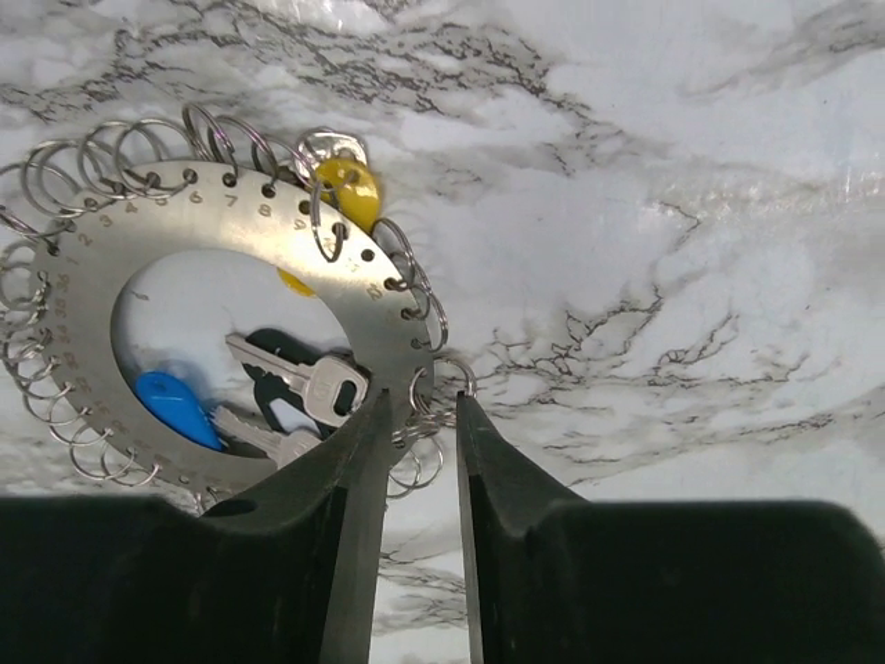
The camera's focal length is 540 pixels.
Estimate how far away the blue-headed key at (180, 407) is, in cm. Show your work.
Actual size ≈ 4.2 cm
Endpoints: (141, 375), (225, 445)
Size in pixels = √((225 − 141)² + (445 − 375)²) = 109 px
Distance = focal length × actual size / size in pixels = 540 × 4.2 / 109 = 20.8 cm
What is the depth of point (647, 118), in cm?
14.7
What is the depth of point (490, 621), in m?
0.062
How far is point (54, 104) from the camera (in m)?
0.155
